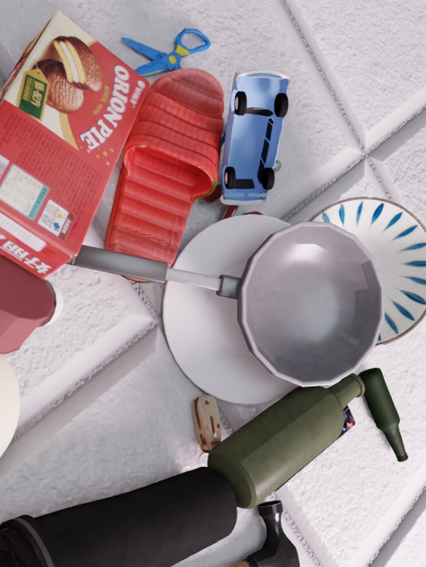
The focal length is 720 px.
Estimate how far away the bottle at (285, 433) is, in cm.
77.4
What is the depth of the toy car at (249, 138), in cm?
75.8
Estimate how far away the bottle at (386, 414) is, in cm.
90.6
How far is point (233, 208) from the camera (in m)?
0.81
